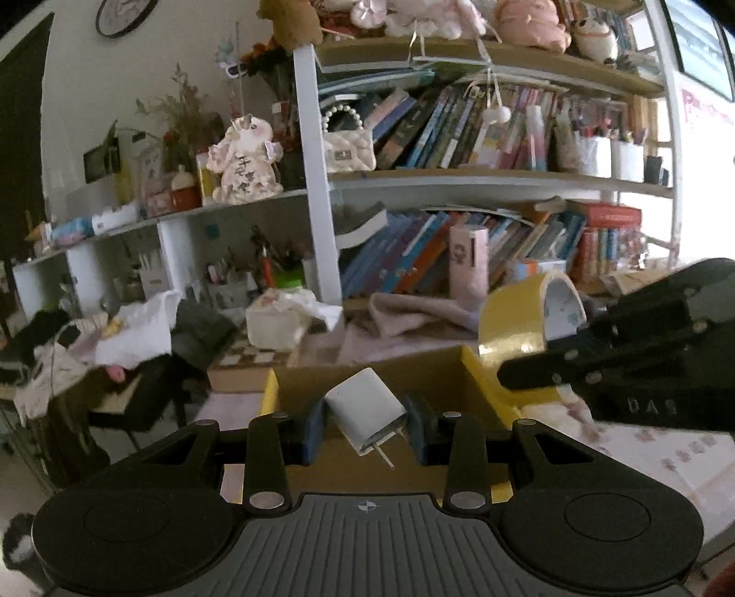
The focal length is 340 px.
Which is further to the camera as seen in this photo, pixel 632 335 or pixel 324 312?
pixel 324 312

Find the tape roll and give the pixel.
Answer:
(519, 321)

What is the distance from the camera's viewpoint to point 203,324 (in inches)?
26.64

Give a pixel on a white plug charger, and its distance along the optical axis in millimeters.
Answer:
(365, 411), 134 millimeters

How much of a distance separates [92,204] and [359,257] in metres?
0.971

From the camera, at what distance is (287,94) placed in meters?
0.666

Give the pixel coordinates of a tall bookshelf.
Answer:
(459, 183)

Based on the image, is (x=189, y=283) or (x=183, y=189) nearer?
(x=183, y=189)

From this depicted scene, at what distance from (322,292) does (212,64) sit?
72.6 cm

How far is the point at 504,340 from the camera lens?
0.177 m

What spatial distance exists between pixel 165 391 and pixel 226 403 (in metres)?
0.163

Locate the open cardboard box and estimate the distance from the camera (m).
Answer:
(404, 372), 0.403 m

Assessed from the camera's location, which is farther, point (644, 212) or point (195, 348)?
point (644, 212)

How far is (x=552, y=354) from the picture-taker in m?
0.145

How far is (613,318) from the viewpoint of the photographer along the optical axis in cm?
14.6

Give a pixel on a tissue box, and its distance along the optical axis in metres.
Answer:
[275, 321], 0.556 metres

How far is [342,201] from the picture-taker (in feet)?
3.002

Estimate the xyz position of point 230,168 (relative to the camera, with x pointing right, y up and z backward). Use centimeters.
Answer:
(-27.5, 29.6, -59.5)

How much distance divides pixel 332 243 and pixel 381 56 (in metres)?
0.435

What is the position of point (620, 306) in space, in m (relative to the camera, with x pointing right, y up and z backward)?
(0.134, 0.005, -0.147)

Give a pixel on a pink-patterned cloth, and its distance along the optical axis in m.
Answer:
(643, 450), 0.319 m

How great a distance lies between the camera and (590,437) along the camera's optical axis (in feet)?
1.205

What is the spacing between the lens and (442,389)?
1.365 feet
